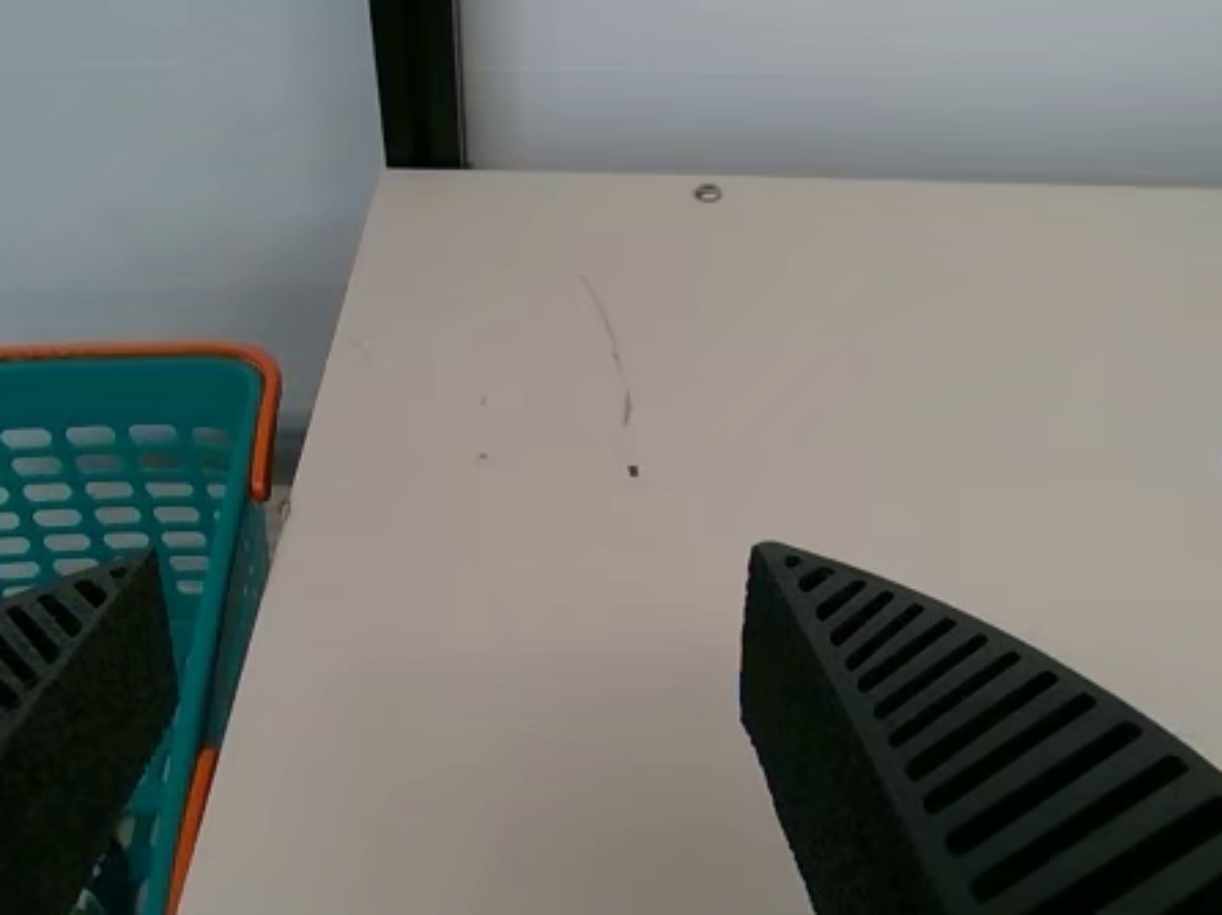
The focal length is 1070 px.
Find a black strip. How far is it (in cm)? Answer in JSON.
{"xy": [404, 39], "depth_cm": 51.4}
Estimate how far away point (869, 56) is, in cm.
55.4
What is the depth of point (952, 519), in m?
0.393
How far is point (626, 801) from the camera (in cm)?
31.7
